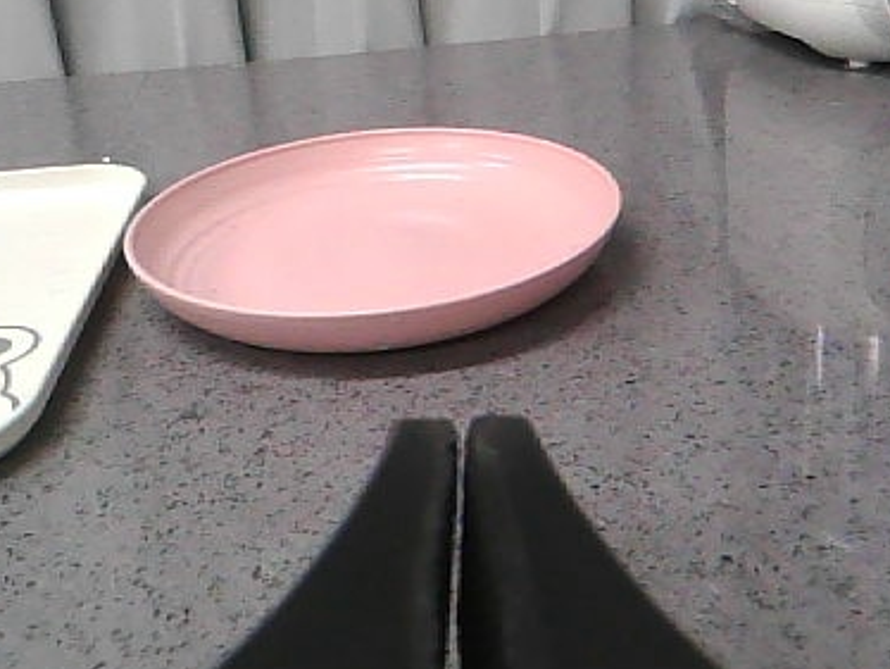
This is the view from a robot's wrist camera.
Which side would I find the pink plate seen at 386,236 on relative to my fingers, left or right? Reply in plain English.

Aligning the TCP with the pink plate seen at 386,236 requires a shift to the left.

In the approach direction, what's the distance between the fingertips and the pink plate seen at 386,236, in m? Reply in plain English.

Along the tool axis, the pink plate seen at 386,236 sits beyond the tool tip by 0.365 m.

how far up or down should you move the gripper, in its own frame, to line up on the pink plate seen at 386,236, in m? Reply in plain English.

For the arm to point straight at the pink plate seen at 386,236, its up/down shift in the end effector's frame is 0.119 m down.

